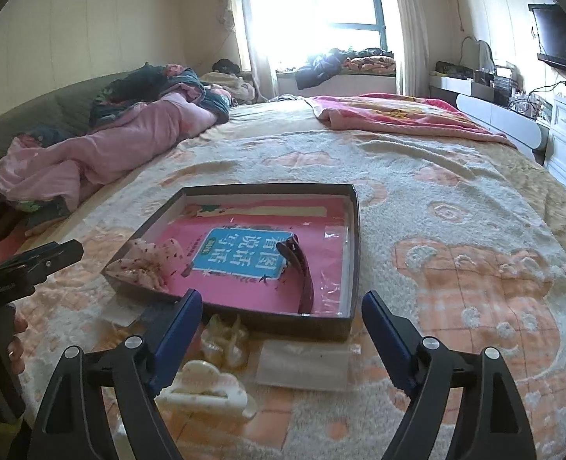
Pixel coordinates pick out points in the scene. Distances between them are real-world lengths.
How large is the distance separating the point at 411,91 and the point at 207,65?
2368 millimetres

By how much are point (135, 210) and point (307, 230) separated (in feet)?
1.31

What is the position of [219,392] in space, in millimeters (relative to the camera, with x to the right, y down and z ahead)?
(-44, 114, 137)

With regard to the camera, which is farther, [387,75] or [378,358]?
[387,75]

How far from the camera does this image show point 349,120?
2.226 feet

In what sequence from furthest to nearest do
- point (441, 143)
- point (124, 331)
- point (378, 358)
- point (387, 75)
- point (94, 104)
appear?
point (387, 75), point (94, 104), point (441, 143), point (124, 331), point (378, 358)

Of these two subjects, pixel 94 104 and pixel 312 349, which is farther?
pixel 94 104

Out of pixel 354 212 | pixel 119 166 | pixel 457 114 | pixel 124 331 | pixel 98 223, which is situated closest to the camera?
pixel 124 331

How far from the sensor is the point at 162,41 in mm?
1756

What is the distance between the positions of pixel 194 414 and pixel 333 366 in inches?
4.65

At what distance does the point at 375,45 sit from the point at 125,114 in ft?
10.48

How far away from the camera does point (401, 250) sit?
268mm

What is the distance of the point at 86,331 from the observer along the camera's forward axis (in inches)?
8.00

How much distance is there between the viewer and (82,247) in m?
0.15

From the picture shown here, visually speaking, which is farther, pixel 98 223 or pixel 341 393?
pixel 98 223

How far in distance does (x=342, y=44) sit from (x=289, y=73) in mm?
924

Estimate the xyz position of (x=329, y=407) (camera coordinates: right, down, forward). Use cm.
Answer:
(3.4, 13.0, 13.8)

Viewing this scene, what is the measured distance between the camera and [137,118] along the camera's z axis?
2.354ft

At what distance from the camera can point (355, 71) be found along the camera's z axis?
2.20 meters

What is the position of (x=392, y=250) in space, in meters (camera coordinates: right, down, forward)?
(0.134, 0.024, 0.272)

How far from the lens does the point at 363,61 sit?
2.13 metres

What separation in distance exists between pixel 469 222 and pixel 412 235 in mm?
113

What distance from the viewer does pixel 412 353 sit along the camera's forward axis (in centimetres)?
6.7
